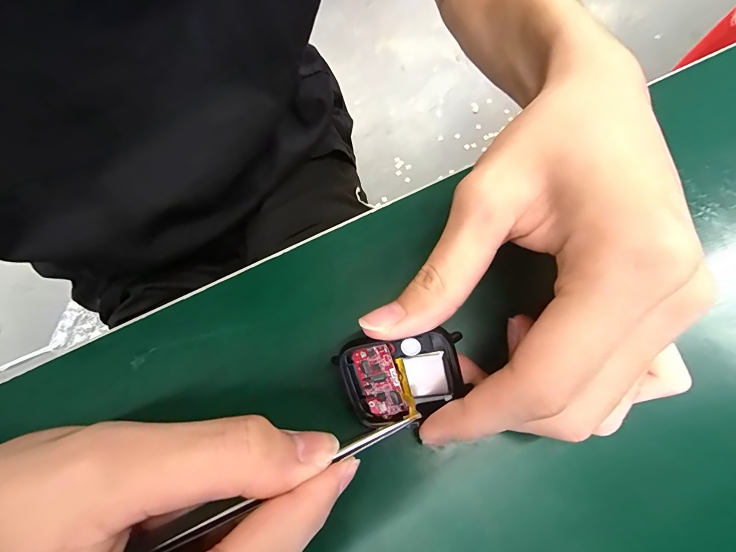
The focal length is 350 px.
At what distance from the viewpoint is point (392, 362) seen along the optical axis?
5.21 inches

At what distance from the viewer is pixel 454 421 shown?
0.118 m

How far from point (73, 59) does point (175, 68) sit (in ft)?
0.192

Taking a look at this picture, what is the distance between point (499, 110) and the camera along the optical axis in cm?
113.9

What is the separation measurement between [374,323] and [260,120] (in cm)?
22.9

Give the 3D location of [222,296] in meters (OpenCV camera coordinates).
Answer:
(-0.073, 0.011, 0.174)

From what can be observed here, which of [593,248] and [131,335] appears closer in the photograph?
[593,248]

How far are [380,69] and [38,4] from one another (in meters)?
1.282

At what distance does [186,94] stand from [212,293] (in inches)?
6.91

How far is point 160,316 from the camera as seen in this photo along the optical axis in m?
0.163

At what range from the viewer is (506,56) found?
8.12 inches

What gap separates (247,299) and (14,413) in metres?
0.110

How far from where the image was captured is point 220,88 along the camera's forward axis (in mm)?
260

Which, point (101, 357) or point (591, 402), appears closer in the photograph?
point (591, 402)

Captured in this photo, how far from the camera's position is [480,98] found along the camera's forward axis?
3.877 ft

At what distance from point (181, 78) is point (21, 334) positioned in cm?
104.6

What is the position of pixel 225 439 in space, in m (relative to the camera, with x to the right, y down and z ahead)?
(-0.041, 0.047, 0.099)

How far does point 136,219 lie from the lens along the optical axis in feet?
0.903

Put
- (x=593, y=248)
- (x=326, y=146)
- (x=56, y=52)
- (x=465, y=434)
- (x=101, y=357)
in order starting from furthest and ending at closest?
(x=326, y=146), (x=56, y=52), (x=101, y=357), (x=465, y=434), (x=593, y=248)

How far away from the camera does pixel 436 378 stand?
0.430ft

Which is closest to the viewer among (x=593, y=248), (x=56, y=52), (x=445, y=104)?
(x=593, y=248)

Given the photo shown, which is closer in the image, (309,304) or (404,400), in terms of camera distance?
(404,400)

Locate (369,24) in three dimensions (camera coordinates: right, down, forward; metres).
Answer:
(0.004, -0.919, 1.268)
